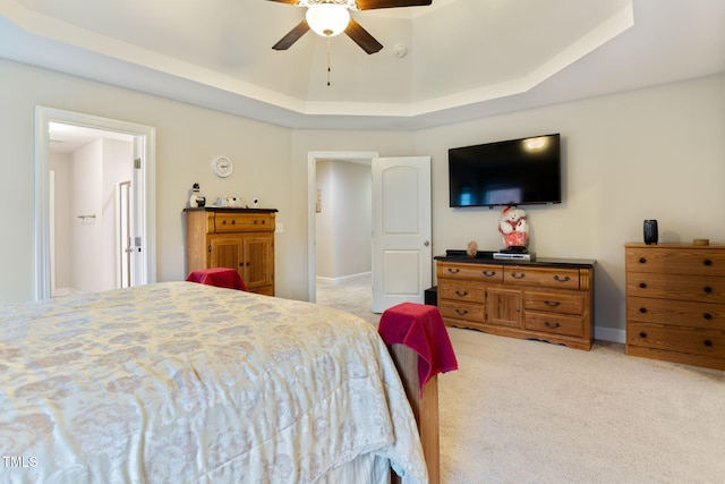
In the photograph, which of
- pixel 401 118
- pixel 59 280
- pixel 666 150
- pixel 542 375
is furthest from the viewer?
pixel 59 280

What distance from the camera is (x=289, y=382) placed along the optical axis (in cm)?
107

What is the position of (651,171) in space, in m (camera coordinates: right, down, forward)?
(2.73, -0.66, 3.46)

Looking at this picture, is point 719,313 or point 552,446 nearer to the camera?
point 552,446

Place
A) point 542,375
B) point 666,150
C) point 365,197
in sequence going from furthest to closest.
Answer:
point 365,197
point 666,150
point 542,375

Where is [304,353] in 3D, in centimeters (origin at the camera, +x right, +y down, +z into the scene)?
(-18, 35, 116)

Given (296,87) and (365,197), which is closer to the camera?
(296,87)

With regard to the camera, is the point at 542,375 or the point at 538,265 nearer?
the point at 542,375

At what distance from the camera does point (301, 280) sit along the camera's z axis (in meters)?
4.91

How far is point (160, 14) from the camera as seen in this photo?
2.81 meters

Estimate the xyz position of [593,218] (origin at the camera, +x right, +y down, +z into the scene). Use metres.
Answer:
(2.37, -0.24, 3.77)

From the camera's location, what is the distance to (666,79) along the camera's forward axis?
3.28m

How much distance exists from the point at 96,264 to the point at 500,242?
5806 mm

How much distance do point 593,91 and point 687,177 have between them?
3.76ft

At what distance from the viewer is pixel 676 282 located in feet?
9.73

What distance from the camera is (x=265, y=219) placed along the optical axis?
3984 mm

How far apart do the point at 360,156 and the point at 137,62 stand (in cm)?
267

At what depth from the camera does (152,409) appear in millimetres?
808

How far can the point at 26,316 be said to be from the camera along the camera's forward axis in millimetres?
1455

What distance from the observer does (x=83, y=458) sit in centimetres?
68

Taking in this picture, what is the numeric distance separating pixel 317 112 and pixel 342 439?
3.78 m

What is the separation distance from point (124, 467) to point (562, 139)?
4416 mm

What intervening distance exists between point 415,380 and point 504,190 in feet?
10.8
